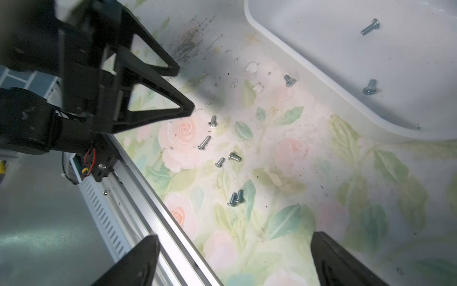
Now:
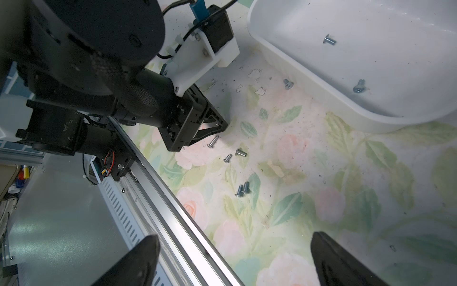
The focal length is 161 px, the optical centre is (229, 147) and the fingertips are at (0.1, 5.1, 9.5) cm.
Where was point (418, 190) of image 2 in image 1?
[431, 209]
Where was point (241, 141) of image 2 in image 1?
[236, 143]
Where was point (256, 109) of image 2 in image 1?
[252, 108]
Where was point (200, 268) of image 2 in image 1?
[188, 280]
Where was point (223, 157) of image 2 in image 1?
[215, 160]
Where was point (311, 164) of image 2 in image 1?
[312, 173]
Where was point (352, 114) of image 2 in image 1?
[361, 118]
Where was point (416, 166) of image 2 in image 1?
[430, 181]
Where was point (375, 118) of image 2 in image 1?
[386, 126]
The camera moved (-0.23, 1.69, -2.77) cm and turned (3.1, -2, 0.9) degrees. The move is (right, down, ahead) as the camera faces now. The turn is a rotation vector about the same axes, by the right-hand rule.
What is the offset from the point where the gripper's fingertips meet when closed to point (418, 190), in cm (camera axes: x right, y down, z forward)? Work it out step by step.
Same point in image 1: (431, 209)
Lens distortion: small
Without the rotation = (431, 209) rotated by (-3.1, 2, -0.9) degrees = (452, 219)
Shift in x = 452 − 418 = 34 px
Pixels from centre = 452 − 229 = 223 px
Depth = (focal length × move right − pixels from centre × move ahead) ÷ shift = (161 × (-0.23) − 223 × (-2.77)) ÷ 34 = (-37.03 − (-617.71)) ÷ 34 = 580.68 ÷ 34 = 17.1 cm
Right of the camera ≈ 20.2 cm
Down from the camera ≈ 4.3 cm
Offset = (right, down, depth) − fingertips = (20.2, 4.3, 17.1) − (0.1, 5.1, 9.5) = (20.1, -0.8, 7.6) cm
Between the fingers? no
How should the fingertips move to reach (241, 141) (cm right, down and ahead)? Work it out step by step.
Same point in image 1: (236, 143)
Lens distortion: small
Without the rotation = (236, 143) rotated by (-3.1, 2, -0.9) degrees = (242, 152)
Shift in y = 152 − 141 = 11 px
Pixels from centre = 152 − 147 = 5 px
Depth = (focal length × move down − pixels from centre × move ahead) ÷ shift = (161 × 1.69 − 5 × (-2.77)) ÷ 11 = (272.09 − (-13.85)) ÷ 11 = 285.94 ÷ 11 = 26.0 cm
Right of the camera = (x − centre x) × depth ÷ focal length = (241 − 229) × 26.0 ÷ 161 = 1.9 cm
Down from the camera = (y − centre y) × depth ÷ focal length = (141 − 147) × 26.0 ÷ 161 = -1.0 cm
Offset = (right, down, depth) − fingertips = (1.9, -1.0, 26.0) − (0.1, 5.1, 9.5) = (1.8, -6.1, 16.5) cm
Between the fingers? no
